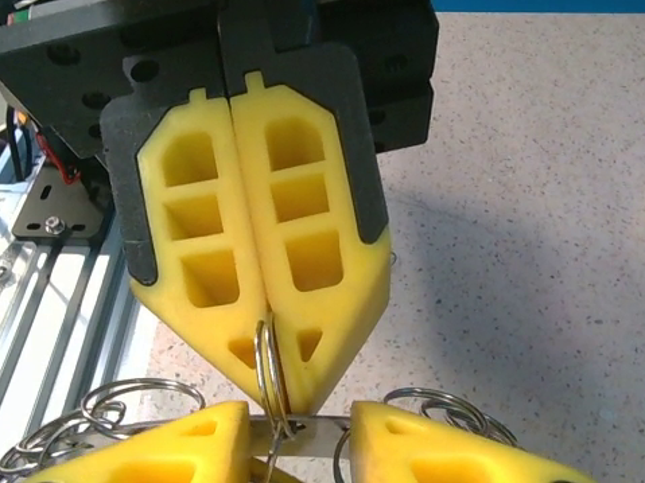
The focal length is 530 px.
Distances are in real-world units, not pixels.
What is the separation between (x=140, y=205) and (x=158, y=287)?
0.017 meters

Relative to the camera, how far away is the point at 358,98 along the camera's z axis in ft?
0.339

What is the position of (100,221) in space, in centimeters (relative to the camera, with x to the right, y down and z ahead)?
(-16.9, -1.5, 39.1)

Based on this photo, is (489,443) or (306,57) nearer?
(489,443)

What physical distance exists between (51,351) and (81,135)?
254mm

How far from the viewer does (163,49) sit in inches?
4.49

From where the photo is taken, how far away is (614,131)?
47.9 cm

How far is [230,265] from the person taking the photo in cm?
10.4

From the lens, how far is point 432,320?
357 millimetres

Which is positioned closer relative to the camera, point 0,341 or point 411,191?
point 0,341

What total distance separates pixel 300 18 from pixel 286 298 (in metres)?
0.057

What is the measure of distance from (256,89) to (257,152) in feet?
0.043

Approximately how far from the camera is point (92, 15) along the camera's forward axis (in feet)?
0.363

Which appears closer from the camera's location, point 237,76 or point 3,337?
point 237,76

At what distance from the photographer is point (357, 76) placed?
10.4 centimetres

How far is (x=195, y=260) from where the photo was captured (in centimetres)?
10.2

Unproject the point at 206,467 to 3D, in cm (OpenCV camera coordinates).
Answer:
(-1.5, 2.9, 6.8)

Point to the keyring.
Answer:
(272,362)
